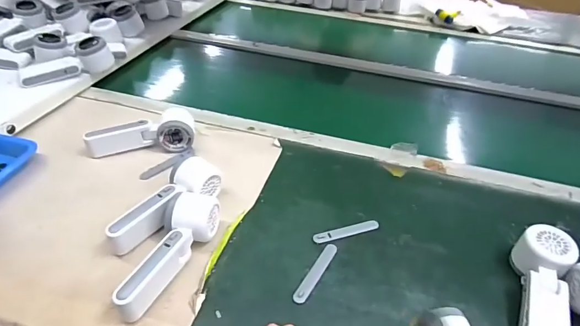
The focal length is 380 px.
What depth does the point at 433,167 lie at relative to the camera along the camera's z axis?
634 millimetres

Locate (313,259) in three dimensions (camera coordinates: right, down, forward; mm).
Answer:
(30, 122, 486)

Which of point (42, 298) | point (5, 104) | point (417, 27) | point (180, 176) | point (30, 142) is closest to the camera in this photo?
point (42, 298)

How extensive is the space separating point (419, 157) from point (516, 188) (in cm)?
15.5

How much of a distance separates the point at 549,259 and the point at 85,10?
973 mm

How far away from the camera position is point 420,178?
60.8 cm

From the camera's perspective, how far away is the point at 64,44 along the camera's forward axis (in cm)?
77.5

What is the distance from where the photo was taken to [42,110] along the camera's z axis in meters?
0.68

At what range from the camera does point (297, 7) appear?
1315 millimetres

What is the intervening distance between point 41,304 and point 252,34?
3.908 ft

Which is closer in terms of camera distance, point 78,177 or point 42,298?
point 42,298

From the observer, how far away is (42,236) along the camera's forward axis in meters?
0.50

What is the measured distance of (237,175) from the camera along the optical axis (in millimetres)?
590

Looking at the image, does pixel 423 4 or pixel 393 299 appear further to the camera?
pixel 423 4

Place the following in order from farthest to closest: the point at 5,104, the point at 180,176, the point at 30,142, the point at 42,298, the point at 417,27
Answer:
the point at 417,27, the point at 5,104, the point at 30,142, the point at 180,176, the point at 42,298

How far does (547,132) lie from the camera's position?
1.43 meters

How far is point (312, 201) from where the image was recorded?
563 mm

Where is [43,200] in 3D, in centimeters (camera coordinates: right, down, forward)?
(-35.0, 5.3, 54.4)

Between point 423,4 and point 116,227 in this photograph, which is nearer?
point 116,227

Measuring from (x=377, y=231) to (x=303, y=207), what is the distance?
10.8cm

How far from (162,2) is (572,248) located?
100.0 centimetres

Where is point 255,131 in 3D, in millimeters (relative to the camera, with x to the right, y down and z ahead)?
(-62, -56, 688)

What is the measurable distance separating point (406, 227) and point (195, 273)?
0.29 meters
